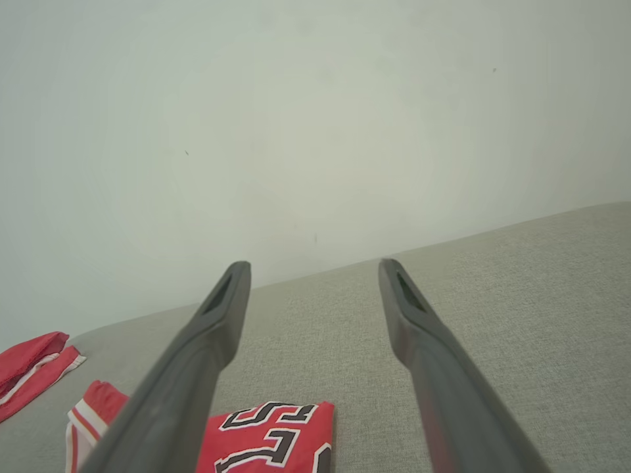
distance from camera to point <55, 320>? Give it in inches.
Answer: 34.4 in
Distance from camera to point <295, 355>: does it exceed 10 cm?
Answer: yep
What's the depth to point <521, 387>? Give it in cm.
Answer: 21.3 cm
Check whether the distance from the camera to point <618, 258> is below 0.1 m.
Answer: nope
